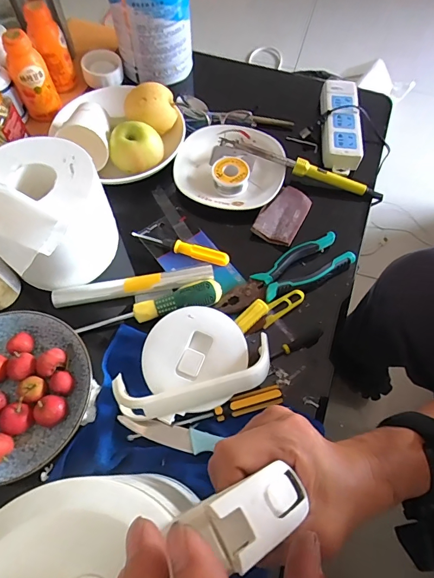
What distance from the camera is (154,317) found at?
465 mm

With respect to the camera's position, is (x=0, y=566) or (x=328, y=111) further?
(x=328, y=111)

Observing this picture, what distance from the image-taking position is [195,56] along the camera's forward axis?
0.690 m

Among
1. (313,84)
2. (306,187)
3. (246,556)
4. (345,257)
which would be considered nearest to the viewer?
(246,556)

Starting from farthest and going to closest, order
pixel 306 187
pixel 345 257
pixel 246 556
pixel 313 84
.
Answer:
pixel 313 84 → pixel 306 187 → pixel 345 257 → pixel 246 556

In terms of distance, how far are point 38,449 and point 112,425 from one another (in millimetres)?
76

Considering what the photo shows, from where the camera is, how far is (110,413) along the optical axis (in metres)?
0.415

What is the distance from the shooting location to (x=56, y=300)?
472 mm

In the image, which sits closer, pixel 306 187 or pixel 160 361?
pixel 160 361

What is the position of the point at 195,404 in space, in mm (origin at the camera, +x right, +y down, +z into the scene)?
(-22, 121, 403)

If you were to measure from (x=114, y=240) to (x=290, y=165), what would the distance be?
276 mm

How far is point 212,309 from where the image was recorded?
1.477 feet

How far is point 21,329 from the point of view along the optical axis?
0.448 meters

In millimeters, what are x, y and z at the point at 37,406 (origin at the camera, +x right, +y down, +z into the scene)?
(-184, 121, 396)

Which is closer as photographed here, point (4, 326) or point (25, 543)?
point (25, 543)

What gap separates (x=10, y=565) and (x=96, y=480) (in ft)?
0.162

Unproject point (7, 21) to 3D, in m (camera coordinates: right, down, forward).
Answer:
(-0.350, -0.447, 0.645)

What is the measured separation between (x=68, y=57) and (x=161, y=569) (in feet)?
2.264

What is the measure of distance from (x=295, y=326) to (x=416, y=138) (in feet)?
4.645

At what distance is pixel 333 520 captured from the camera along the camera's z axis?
0.225m

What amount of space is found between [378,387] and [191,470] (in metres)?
0.518

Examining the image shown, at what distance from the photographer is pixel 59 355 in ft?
1.391

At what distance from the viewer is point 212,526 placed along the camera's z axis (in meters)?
0.190
